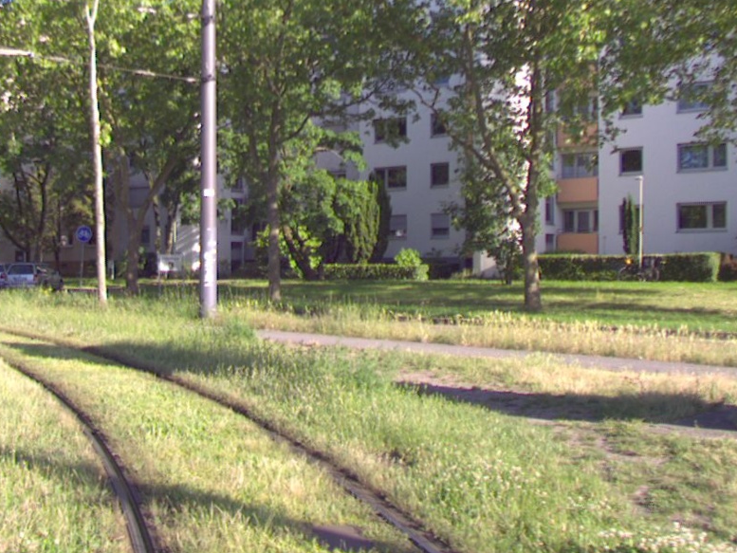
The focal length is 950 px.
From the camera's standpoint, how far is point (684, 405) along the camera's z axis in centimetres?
820

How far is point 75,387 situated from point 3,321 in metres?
9.65

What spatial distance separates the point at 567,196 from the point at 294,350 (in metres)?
40.3

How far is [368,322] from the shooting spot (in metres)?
17.0

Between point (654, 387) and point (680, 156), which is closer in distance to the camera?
point (654, 387)

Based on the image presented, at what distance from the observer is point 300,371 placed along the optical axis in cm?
980

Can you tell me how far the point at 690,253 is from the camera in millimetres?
41592

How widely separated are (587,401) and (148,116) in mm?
28710

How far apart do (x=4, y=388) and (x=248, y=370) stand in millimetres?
2706

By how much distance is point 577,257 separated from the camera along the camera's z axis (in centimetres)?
4430

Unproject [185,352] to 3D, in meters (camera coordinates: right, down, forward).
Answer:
(-2.45, 0.99, 12.50)

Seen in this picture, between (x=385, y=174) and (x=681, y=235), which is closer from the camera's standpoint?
(x=681, y=235)

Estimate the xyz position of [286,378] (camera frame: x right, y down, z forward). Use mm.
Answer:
(-845, 1012, 9644)

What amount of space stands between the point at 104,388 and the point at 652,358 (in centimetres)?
654

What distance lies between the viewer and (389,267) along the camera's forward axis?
49.4m

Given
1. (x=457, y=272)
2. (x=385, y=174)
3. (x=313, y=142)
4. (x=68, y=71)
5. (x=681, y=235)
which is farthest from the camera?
(x=385, y=174)

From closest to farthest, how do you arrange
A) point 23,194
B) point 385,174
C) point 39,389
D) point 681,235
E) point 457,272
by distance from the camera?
point 39,389
point 457,272
point 681,235
point 385,174
point 23,194

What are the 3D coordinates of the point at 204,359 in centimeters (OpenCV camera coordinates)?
(-202, 100, 1147)

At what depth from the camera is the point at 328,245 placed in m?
56.1

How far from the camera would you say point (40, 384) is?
31.4ft

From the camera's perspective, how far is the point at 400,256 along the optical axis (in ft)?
162

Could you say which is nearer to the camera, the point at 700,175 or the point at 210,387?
the point at 210,387

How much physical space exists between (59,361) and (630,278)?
2903 centimetres
